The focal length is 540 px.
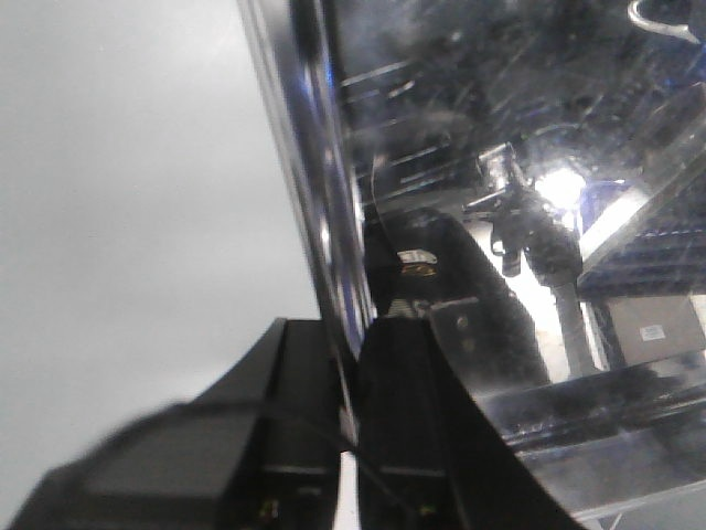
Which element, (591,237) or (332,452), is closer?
(332,452)

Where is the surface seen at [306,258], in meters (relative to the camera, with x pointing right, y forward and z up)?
(-0.016, 0.240, -0.008)

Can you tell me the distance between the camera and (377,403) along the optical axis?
0.281 feet

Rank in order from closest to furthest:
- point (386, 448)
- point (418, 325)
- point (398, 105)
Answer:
point (386, 448) → point (418, 325) → point (398, 105)

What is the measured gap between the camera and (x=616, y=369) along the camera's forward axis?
0.762ft

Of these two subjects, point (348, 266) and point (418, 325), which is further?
point (348, 266)

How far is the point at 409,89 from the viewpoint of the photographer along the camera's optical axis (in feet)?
0.653

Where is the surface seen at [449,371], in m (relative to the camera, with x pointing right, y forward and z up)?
(0.019, 0.097, -0.023)

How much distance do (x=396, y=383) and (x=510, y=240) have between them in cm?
14.0

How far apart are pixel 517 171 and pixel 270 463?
164mm

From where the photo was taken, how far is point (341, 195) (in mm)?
214

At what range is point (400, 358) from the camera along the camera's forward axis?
0.325ft

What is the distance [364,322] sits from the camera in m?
0.111

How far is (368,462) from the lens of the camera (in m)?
0.074

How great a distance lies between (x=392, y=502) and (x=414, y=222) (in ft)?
0.494

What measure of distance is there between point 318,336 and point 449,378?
0.027 meters

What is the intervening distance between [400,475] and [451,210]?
15.2 cm

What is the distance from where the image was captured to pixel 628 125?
0.206 meters

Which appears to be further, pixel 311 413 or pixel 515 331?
pixel 515 331

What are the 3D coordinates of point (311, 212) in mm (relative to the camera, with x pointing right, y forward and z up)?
(-13, 228, 12)

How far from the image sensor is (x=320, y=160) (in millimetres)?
215

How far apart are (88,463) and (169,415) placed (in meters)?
0.089

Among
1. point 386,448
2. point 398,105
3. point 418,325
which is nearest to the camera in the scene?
point 386,448
